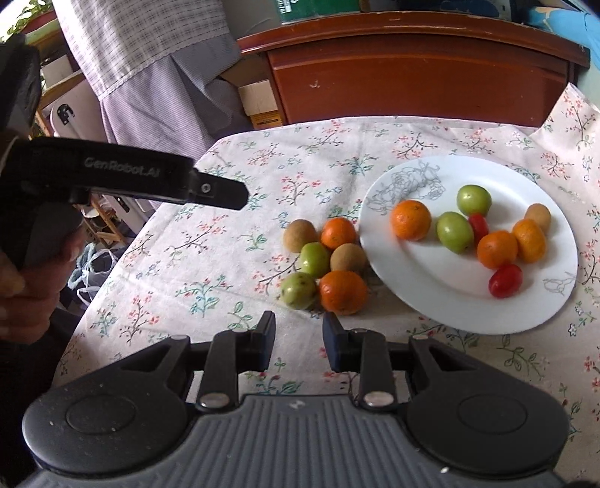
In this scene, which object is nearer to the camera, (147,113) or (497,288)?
(497,288)

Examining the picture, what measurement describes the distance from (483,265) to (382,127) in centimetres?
24.5

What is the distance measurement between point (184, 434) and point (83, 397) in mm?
29

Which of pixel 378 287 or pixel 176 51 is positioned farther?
pixel 176 51

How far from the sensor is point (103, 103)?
0.486 meters

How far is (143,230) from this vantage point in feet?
1.103

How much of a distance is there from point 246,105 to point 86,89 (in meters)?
0.482

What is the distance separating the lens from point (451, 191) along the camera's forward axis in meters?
0.240

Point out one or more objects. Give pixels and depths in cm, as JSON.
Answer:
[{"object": "green fruit", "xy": [299, 290], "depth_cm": 19.5}, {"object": "floral cloth", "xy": [210, 240], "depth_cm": 29.0}, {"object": "brown fruit", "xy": [300, 235], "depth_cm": 23.1}, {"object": "white plate", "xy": [450, 300], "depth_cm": 16.7}]

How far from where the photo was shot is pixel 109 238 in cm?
87.4

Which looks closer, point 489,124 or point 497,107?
point 497,107

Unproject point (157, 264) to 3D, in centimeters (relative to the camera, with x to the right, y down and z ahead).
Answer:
(-15.5, 1.3, 28.7)

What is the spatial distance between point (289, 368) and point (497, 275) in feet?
0.520

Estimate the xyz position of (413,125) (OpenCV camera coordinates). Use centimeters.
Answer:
(15.9, -17.3, 32.8)

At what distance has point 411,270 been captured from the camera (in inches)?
7.57

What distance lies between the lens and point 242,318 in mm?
214

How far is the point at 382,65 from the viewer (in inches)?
11.52

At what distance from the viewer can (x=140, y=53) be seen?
0.401 metres
